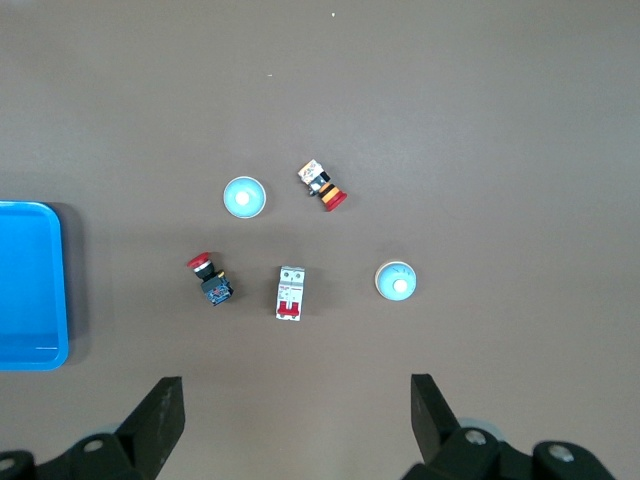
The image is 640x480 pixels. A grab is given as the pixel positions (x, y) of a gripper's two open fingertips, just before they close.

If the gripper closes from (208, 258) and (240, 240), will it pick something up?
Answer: No

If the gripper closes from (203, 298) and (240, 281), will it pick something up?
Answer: Yes

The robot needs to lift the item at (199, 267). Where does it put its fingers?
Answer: [[198, 284], [230, 267]]

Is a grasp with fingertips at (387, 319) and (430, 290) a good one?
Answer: No

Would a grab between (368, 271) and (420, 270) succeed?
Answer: Yes

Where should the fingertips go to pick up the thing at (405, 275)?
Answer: [[374, 295], [413, 262]]

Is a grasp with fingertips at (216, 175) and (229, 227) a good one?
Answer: No

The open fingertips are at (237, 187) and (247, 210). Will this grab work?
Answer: No

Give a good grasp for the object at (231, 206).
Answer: [[240, 170], [251, 223]]

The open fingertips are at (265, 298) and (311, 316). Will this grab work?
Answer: Yes

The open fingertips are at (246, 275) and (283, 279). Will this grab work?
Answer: No

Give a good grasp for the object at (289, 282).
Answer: [[272, 290], [308, 294]]

